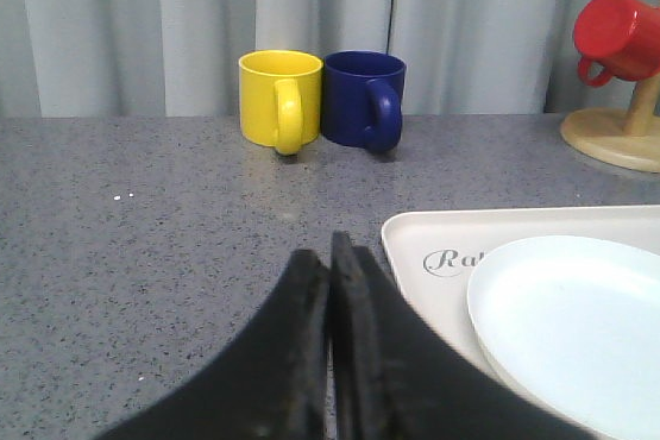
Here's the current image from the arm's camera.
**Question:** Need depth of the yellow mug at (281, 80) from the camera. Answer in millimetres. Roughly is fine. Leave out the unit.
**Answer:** 574

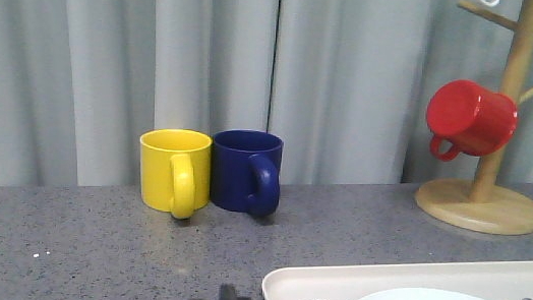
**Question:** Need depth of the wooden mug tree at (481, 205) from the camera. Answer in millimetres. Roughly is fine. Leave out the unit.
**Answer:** 634

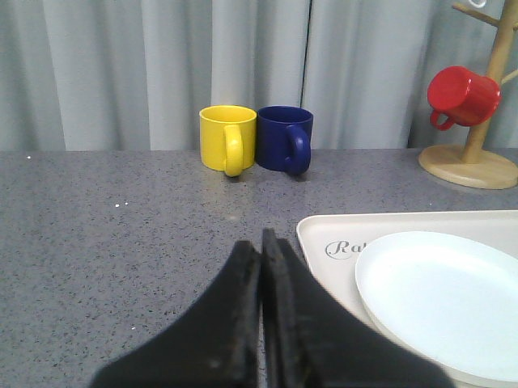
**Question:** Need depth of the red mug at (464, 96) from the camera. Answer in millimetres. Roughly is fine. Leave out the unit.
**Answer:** 531

